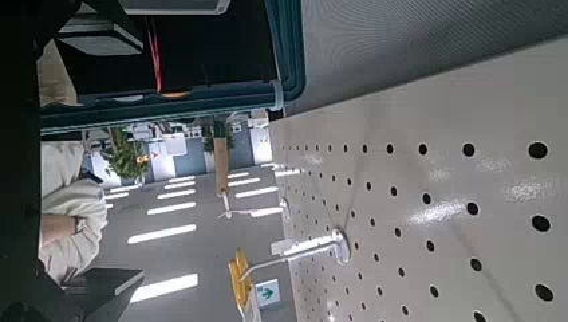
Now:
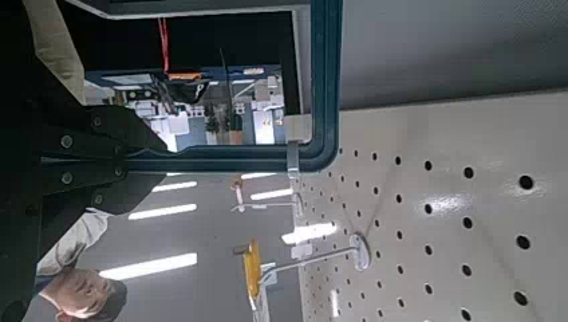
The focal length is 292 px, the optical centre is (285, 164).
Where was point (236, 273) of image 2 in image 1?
hidden
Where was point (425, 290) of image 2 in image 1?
[398, 273]
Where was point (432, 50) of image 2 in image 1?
[389, 42]
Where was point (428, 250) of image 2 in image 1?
[397, 232]
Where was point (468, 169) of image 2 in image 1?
[422, 146]
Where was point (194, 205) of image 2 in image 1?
[194, 226]
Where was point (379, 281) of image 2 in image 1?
[360, 272]
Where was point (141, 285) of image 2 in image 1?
[142, 309]
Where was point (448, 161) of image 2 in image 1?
[405, 141]
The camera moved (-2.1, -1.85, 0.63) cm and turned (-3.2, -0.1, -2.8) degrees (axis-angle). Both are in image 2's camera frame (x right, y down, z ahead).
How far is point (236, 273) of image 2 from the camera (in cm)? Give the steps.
Match in image 1: hidden, so can't triangulate
Depth: about 313.1 cm
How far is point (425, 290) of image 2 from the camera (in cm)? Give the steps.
Match in image 1: (398, 273)
Lens distortion: small
Corrected for the turn = (398, 273) rotated by (3.2, 0.1, 2.8) degrees = (391, 260)
Parallax in x = 391 - 425 = -34 px
Pixels from centre = 391 - 285 = 106 px
Depth = (focal length * move right - pixels from centre * move ahead) / parallax = (292 * (-2.1) - 106 * 0.63) / (-34) = (-613.2 - 66.78) / (-34) = -679.98 / (-34) = 20.0 cm
